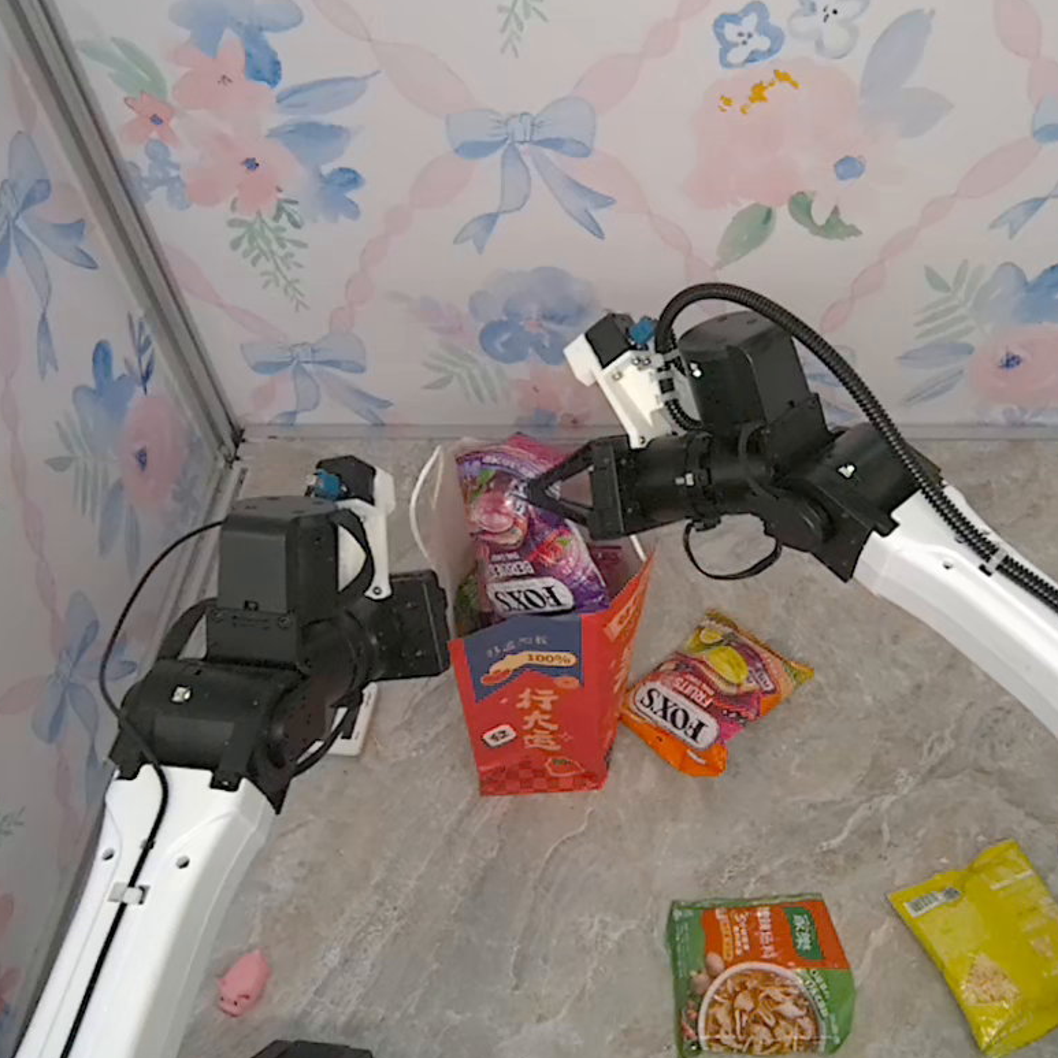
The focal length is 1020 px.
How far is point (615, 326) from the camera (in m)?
0.688
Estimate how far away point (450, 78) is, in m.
0.939
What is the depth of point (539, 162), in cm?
100.8
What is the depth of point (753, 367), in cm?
58.7
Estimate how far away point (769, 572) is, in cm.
69.6
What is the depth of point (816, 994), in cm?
82.4
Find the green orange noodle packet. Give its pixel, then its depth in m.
(754, 976), 0.833 m
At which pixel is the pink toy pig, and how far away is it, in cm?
(240, 987), 81.2 cm
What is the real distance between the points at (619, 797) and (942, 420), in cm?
63.3
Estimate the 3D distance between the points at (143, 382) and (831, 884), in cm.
87.2
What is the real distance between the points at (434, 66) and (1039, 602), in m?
0.732
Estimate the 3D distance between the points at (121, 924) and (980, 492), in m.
0.983
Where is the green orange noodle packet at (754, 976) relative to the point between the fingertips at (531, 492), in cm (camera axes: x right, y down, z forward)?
17.1, 39.1, 8.6
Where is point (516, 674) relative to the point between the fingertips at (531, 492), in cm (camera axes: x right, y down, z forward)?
-1.8, 14.0, 5.1
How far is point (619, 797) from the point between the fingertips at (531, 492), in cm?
34.1
